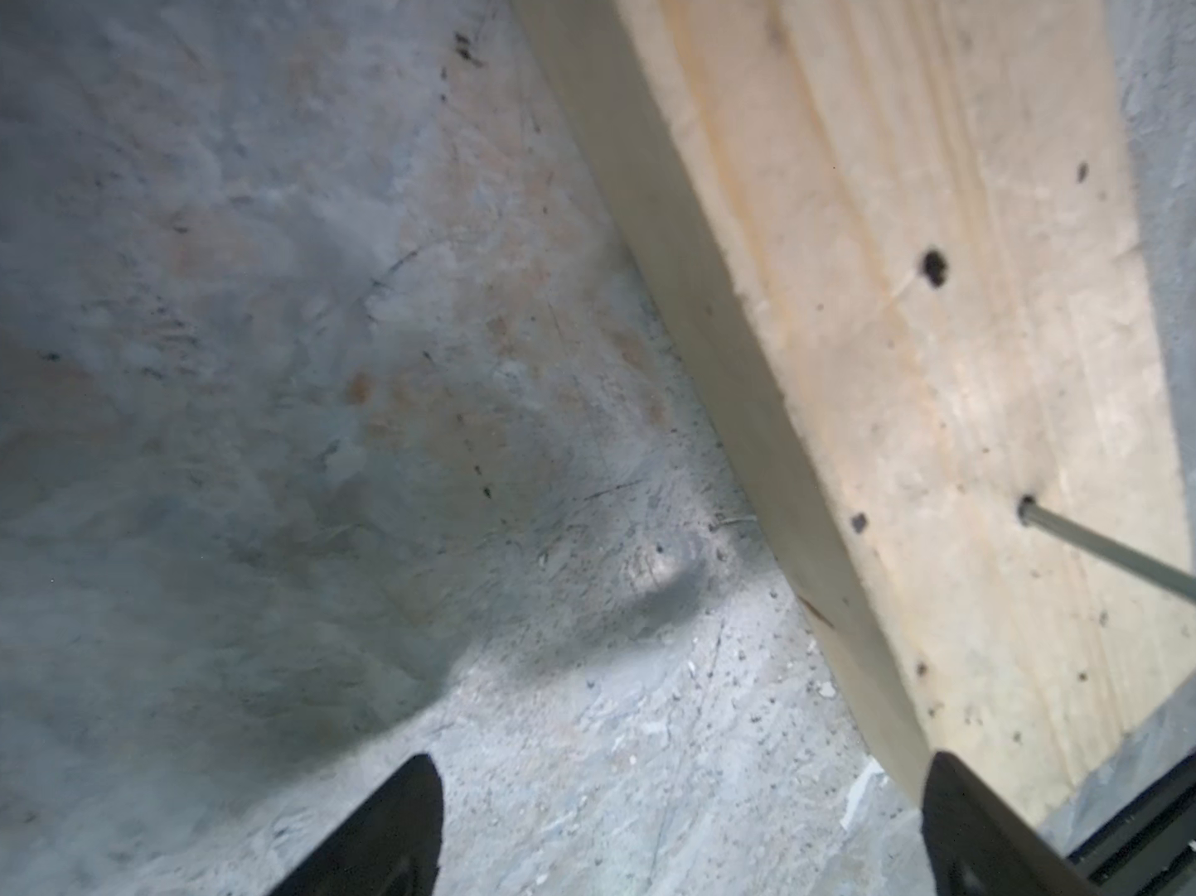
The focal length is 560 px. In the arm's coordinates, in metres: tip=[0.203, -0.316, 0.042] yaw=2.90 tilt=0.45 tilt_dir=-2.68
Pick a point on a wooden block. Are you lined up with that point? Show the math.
Wooden block: at (854, 146)
Going straight down, the gripper lands at: (628, 669)
Gap right in the picture: about 0.024 m
Gap up in the picture: about 0.094 m
Picture right, in the arm's axes = (cos(yaw), sin(yaw)) = (cos(2.90), sin(2.90)) = (-0.971, 0.239)
Picture up, in the arm's axes = (-sin(yaw), cos(yaw)) = (-0.239, -0.971)
Move = gap right * picture right + gap up * picture up = 0.024 * (-0.971, 0.239) + 0.094 * (-0.239, -0.971) = (-0.046, -0.086) m
New position = tip + move = (0.203, -0.316) + (-0.046, -0.086) = (0.157, -0.402) m
Distance to move = sqrt((-0.046)^2 + (-0.086)^2) = 0.098 m
Lined up (within 0.02 m)? 0.098 >= 0.02, so no
